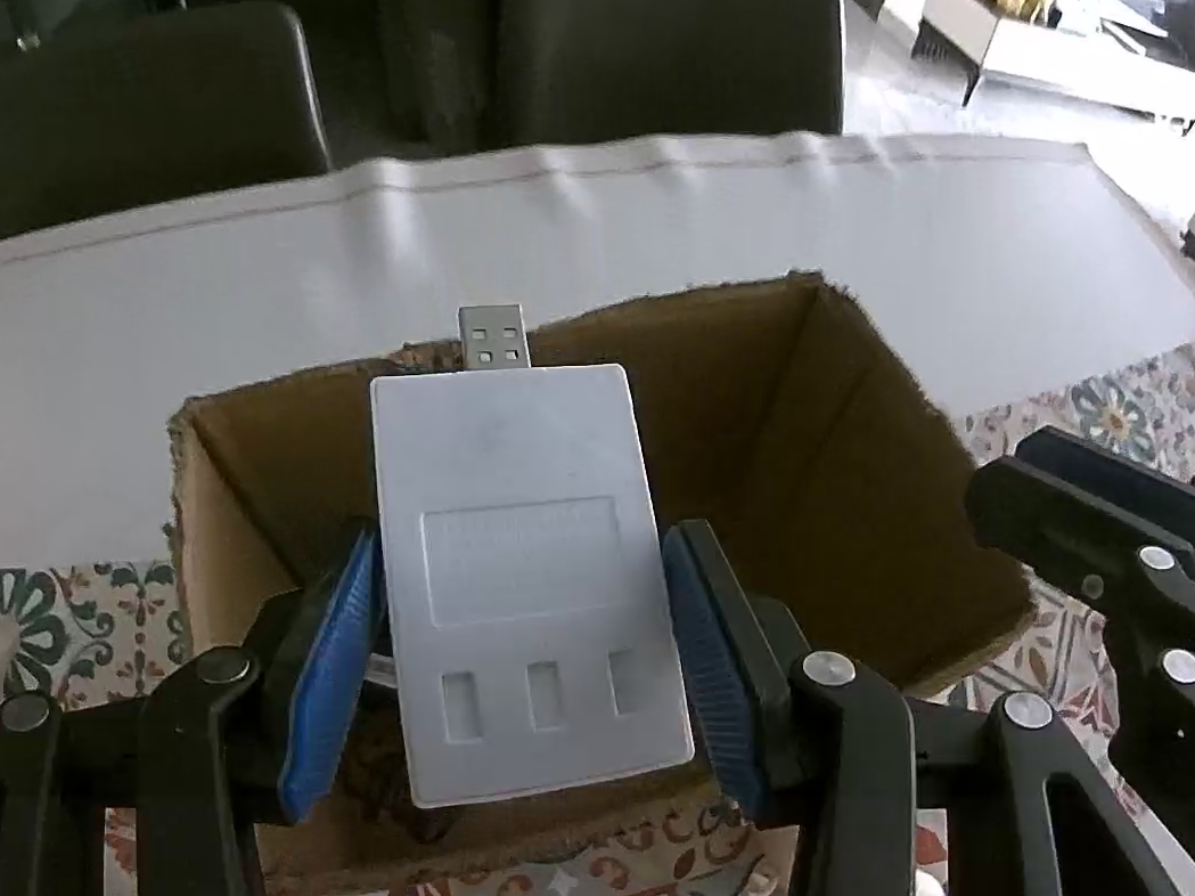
(1) Not the length, the width: how wide is the white square power adapter at <534, 651>?
Solution: 47 mm
(2) Quick one: depth of the brown cardboard box at <782, 425>?
Solution: 298 mm
(3) How far is the white square power adapter at <534, 651> from where the picture was taken?
Solution: 107 mm
